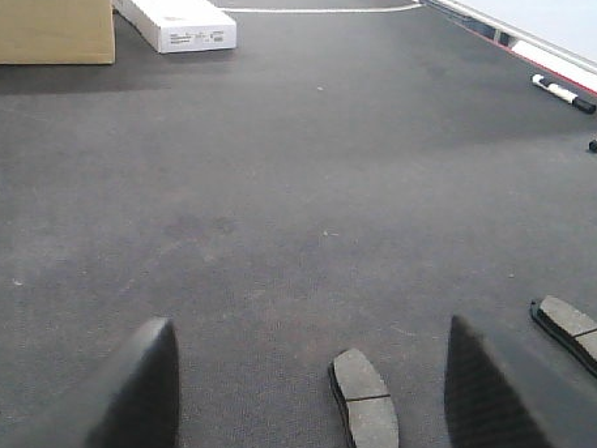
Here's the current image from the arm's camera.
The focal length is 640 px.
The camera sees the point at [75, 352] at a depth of 19.0 inches.
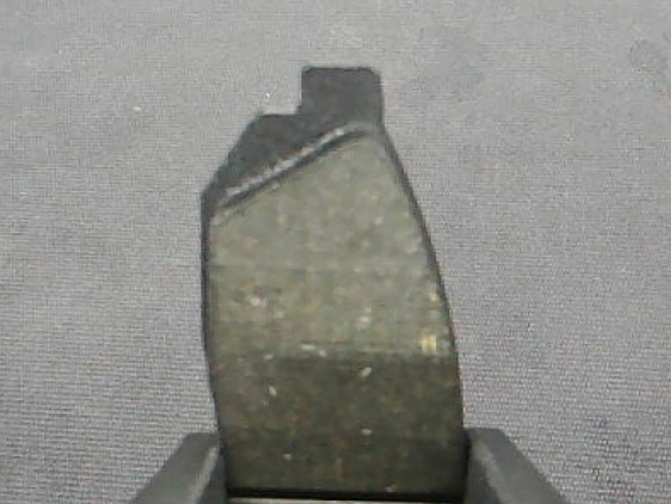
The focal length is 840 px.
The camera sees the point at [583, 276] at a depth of 15.0 inches.
